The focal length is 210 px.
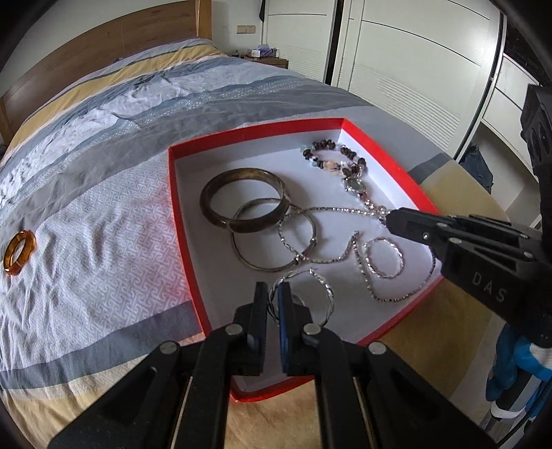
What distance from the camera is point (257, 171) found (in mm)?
198

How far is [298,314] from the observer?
0.090m

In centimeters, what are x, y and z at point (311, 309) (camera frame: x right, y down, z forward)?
(2.6, 5.4, 13.9)

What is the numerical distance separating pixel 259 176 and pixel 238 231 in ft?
0.222

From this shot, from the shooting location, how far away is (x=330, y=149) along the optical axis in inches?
9.31

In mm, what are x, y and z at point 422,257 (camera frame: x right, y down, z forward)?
(143, 24, 167)

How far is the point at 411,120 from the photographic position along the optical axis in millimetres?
806

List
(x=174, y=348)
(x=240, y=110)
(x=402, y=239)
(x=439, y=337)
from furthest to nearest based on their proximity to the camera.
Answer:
1. (x=240, y=110)
2. (x=402, y=239)
3. (x=439, y=337)
4. (x=174, y=348)

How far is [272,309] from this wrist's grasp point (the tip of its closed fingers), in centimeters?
1.5

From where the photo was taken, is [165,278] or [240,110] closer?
[165,278]

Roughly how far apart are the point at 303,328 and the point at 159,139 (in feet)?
0.974

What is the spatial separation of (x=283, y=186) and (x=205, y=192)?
0.069 metres

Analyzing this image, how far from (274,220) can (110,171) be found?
8.97 inches

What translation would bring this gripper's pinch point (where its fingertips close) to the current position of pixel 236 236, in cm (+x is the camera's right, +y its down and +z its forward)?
(-2.9, -3.2, 3.5)

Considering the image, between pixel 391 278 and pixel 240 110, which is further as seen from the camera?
pixel 240 110

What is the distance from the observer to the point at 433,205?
15.4cm

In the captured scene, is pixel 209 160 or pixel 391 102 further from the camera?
pixel 391 102

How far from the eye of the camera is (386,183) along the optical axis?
20.3 centimetres

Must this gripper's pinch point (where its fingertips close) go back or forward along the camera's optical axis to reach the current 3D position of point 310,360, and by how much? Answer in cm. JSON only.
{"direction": "back", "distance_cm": 6.7}

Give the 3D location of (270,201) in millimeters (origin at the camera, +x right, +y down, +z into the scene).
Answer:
(-2, -27, 186)

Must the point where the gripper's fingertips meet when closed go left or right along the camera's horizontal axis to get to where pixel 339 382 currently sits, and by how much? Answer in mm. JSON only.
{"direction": "right", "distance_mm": 19}

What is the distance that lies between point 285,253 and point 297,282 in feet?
0.080

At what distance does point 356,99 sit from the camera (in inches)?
15.33

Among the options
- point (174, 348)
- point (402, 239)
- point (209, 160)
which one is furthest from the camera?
point (209, 160)

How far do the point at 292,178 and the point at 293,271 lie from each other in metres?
0.099

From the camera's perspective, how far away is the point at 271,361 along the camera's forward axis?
117 millimetres

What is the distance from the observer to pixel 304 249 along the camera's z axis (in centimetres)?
16.5
